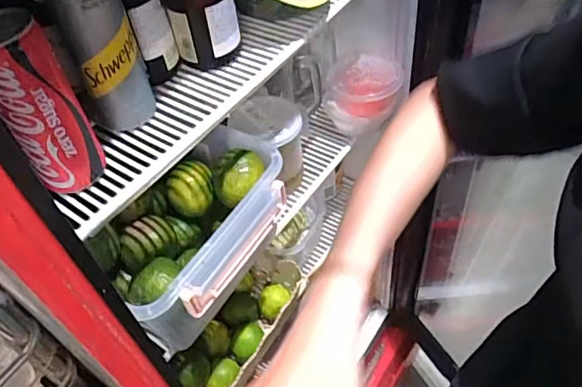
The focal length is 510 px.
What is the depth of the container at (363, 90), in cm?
75.9
